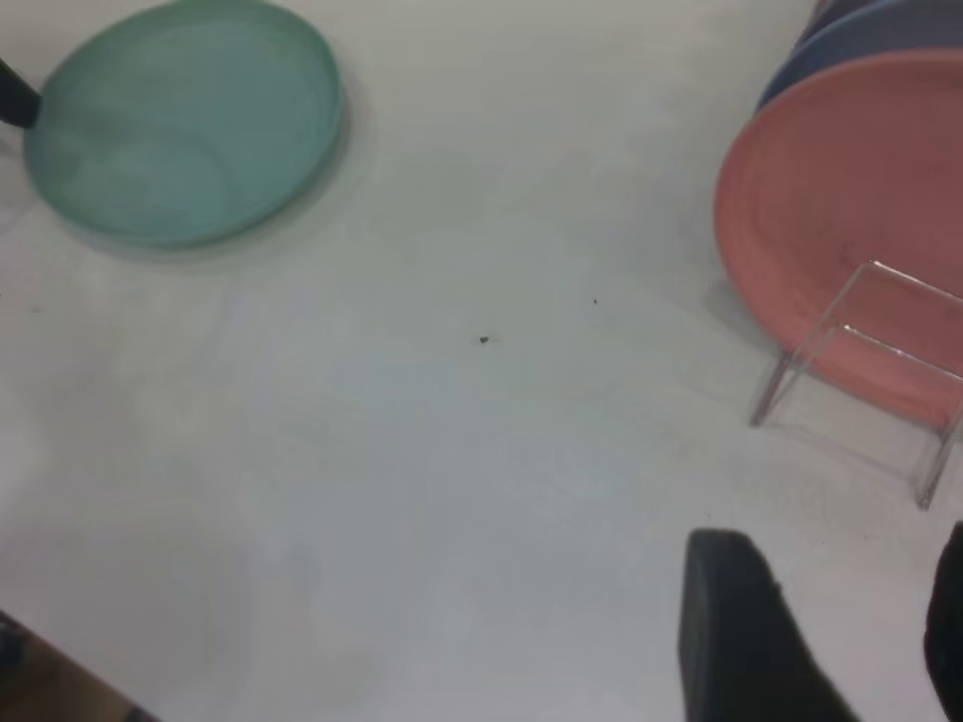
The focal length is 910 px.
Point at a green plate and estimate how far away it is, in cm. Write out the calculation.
Location: (191, 119)
Edge pixels: (29, 172), (337, 75)
Span in the image = √((337 - 29)² + (172 - 75)²) = 323 px
Real span ≈ 20.7 cm
Depth = focal length × real span / span in the image = 910 × 20.7 / 323 = 58.3 cm
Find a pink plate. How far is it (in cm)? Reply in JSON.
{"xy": [840, 179], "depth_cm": 40.3}
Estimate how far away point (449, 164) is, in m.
0.58
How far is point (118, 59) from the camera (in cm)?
64.2
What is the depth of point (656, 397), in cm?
48.2
